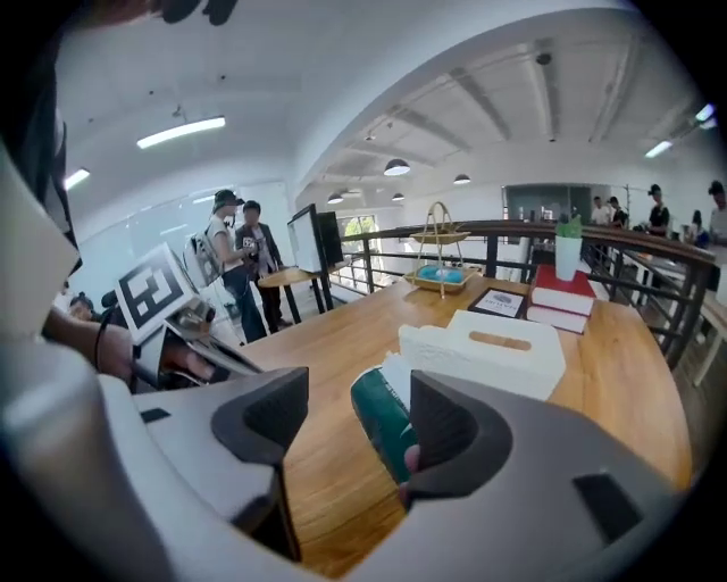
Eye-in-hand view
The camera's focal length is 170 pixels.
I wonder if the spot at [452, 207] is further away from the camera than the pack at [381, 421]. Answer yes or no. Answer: yes
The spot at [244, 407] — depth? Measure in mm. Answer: 45 millimetres
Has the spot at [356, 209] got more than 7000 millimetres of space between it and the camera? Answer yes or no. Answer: no
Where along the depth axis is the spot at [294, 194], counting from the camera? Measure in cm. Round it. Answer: 309 centimetres
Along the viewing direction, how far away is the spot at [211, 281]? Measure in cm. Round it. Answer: 106 centimetres
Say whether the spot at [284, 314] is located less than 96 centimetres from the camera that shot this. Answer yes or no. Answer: no
